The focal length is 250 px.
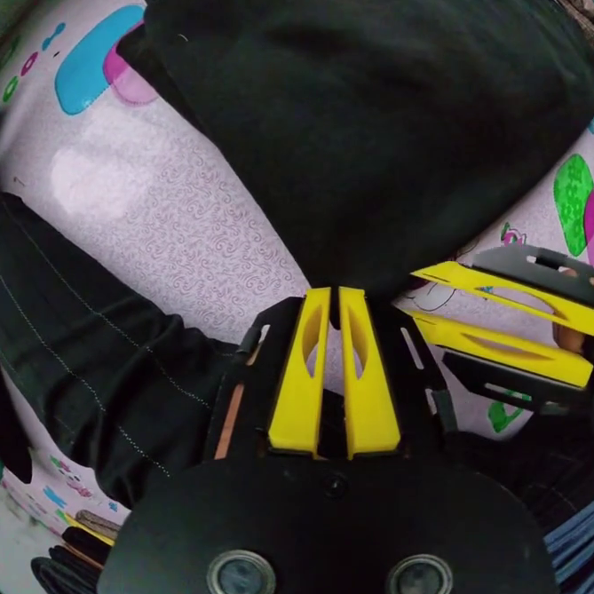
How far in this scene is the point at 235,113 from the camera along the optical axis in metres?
0.162

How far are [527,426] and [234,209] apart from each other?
51.8cm

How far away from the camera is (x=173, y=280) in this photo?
0.212m

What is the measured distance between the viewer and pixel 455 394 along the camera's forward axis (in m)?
0.245

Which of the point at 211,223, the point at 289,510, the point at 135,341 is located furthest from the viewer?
the point at 211,223

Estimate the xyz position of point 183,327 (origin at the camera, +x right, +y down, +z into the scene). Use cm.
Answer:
(-9.8, 2.5, 20.3)

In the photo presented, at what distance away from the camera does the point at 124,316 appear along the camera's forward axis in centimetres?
16.6

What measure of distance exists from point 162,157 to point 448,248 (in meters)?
0.264

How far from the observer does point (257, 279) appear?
0.702 feet

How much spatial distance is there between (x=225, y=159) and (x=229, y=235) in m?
0.065

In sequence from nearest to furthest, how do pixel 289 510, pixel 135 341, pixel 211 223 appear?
pixel 289 510 → pixel 135 341 → pixel 211 223

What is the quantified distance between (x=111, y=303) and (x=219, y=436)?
16.2 cm

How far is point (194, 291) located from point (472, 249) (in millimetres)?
267

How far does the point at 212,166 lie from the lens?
0.188 metres

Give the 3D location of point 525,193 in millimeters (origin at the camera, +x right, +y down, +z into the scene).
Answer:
(239, -113, 180)

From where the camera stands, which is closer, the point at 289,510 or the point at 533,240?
the point at 289,510

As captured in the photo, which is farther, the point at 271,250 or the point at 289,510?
the point at 271,250

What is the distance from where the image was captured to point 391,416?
0.215 feet

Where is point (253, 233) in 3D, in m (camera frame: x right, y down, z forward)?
(-0.037, -0.052, 0.204)

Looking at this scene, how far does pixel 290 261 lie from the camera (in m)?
0.210

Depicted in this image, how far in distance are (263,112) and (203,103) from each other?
0.052m

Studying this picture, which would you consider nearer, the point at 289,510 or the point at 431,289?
the point at 289,510

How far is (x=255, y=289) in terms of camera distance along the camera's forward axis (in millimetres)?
217
